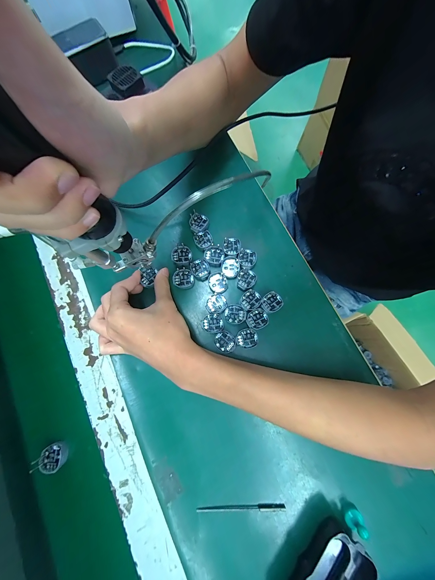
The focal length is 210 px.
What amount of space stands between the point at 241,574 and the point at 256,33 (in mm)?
563

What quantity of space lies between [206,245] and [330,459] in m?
0.307

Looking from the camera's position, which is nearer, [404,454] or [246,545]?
[404,454]

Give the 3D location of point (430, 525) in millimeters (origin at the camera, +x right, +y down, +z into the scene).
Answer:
(249, 275, 242)

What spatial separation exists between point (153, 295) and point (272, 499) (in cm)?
28.3

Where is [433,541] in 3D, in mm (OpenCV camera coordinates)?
(243, 283, 233)

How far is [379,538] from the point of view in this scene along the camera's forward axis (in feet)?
0.763

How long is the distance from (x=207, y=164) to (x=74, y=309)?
0.283 meters

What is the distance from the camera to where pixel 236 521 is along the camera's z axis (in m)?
0.231

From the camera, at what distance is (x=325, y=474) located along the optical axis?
240 mm

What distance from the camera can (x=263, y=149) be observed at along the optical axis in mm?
1151

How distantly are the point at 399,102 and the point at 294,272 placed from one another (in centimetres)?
18.4

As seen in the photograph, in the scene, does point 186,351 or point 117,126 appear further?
point 186,351

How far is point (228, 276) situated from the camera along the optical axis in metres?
0.283

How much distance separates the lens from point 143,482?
0.240 meters

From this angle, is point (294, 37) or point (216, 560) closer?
point (294, 37)

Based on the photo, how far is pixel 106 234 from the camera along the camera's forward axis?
151mm

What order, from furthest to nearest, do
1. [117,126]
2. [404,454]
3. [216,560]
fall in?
[216,560], [404,454], [117,126]

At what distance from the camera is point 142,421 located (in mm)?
253

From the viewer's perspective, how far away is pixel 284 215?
492mm

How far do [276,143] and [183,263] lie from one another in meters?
1.240

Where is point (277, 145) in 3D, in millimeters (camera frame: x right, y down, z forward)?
(340, -819, 1171)

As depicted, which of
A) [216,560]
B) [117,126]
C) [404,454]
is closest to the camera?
[117,126]
